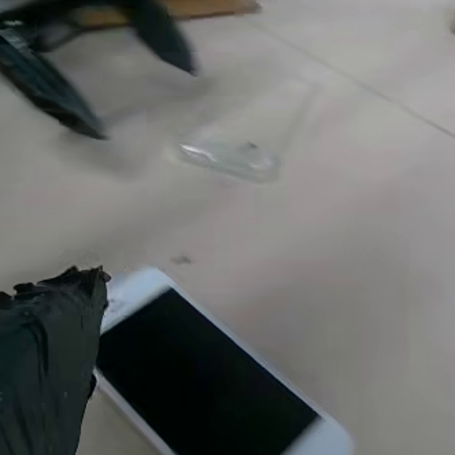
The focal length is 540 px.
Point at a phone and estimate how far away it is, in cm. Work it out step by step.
Location: (219, 402)
Edges: (157, 450), (247, 350)
Size in pixels = √((247 − 157)² + (450 − 350)²) = 135 px
Real size ≈ 5.4 cm
Distance = focal length × real size ÷ size in pixels = 540 × 5.4 ÷ 135 = 21.6 cm
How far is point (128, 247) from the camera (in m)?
0.268
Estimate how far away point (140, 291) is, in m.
0.245
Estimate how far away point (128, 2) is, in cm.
32.6
